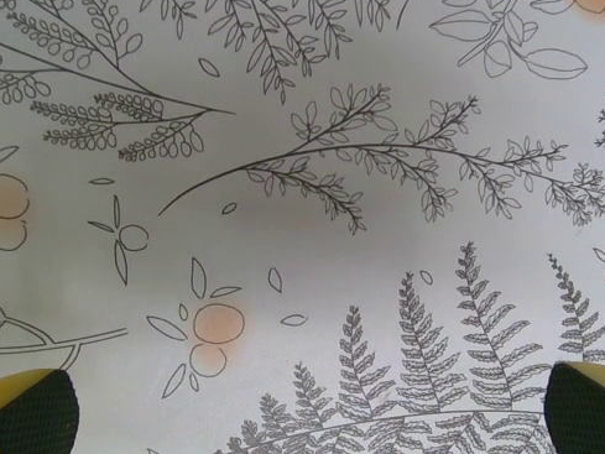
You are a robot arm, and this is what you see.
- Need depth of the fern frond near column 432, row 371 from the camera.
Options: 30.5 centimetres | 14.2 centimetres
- 14.2 centimetres
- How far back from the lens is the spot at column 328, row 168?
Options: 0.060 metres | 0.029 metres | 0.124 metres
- 0.124 metres
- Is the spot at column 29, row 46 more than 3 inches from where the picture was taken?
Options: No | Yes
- Yes
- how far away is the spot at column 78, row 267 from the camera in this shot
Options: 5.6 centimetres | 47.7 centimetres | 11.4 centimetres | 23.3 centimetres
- 11.4 centimetres
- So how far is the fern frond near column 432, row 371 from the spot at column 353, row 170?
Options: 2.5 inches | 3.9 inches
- 2.5 inches
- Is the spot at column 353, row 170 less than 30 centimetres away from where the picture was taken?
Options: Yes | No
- Yes
